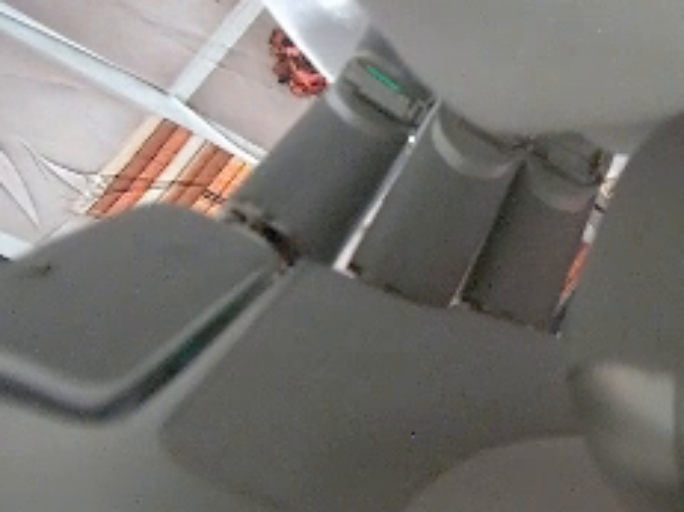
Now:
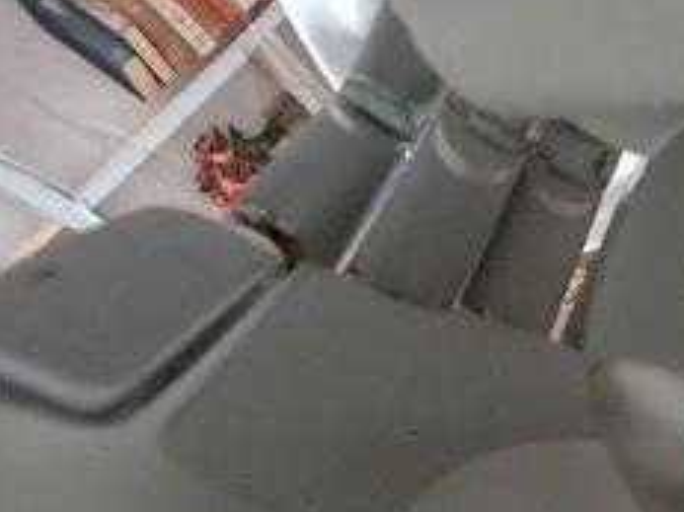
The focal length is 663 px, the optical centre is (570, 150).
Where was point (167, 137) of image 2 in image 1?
[242, 34]
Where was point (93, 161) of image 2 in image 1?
[180, 58]
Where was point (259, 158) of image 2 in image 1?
hidden
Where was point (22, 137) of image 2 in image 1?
[115, 40]
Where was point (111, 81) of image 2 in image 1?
out of view
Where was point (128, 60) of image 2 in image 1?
out of view
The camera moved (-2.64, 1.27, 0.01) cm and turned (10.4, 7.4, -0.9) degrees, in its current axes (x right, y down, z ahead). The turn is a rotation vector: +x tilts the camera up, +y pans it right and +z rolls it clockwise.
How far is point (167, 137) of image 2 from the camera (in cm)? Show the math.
Same point in image 1: (242, 34)
Lens distortion: small, but non-square pixels can throw off triangulation
Depth ≈ 54.9 cm
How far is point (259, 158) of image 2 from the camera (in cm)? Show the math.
Same point in image 1: hidden, so can't triangulate
Depth ≈ 61.5 cm
